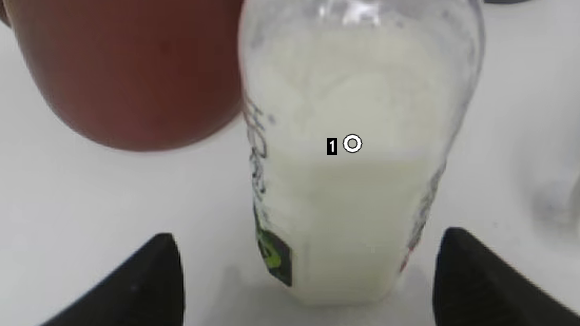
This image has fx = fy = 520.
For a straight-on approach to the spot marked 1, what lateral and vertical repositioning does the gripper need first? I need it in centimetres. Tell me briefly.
0.8 centimetres right and 3.3 centimetres up, then it's aligned.
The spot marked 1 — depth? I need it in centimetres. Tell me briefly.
Somewhere near 10.7 centimetres.
